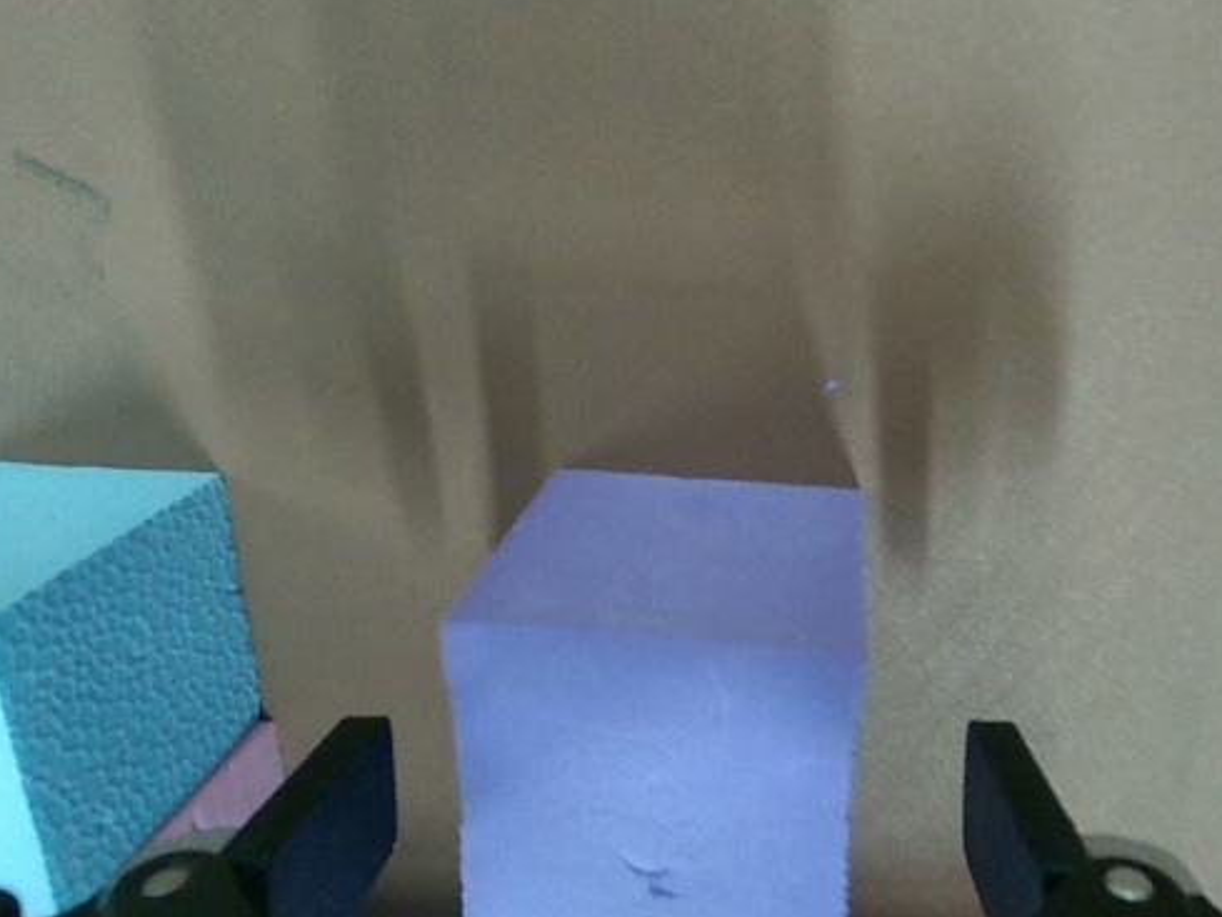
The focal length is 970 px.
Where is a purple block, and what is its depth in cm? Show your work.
Location: (655, 715)
Endpoints: (453, 719), (855, 743)
Size in pixels = sqrt((855 - 453)^2 + (743 - 719)^2) = 403 px
True size ≈ 5.7 cm
Distance from the camera = focal length * true size / size in pixels = 970 * 5.7 / 403 = 13.7 cm
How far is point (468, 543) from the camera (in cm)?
19.5
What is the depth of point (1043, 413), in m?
0.174
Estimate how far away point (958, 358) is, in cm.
17.3
